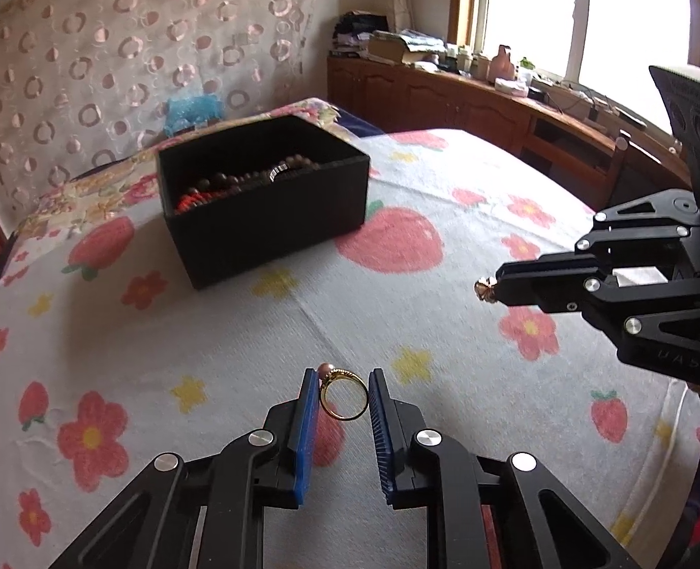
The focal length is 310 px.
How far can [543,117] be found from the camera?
941mm

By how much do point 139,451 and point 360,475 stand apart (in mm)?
106

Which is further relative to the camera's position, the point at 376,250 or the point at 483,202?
the point at 483,202

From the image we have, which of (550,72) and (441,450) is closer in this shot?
(441,450)

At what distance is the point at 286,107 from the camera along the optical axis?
4.155 feet

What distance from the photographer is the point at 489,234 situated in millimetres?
232

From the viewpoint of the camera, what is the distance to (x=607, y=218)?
124mm

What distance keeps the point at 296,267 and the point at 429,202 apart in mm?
134

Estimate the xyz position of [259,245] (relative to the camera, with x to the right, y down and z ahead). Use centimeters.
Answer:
(-5.5, -2.4, 18.4)

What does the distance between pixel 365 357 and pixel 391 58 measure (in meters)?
1.851

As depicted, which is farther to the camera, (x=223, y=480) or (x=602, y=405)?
(x=602, y=405)

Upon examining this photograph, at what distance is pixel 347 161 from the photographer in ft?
0.593

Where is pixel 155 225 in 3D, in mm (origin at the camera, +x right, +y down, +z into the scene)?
(-167, -54, 230)

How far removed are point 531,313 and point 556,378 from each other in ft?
0.157

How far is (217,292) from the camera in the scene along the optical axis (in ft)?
0.589

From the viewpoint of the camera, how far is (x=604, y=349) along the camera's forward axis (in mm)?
158

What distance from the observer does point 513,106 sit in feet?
3.369

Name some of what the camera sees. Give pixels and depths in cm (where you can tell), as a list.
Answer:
- gold ring [342, 401]
- strawberry-print cloth [223, 340]: 15.7 cm
- wooden cabinet [447, 97]: 128.0 cm
- black box [264, 229]: 17.9 cm
- charm [485, 288]: 14.7 cm
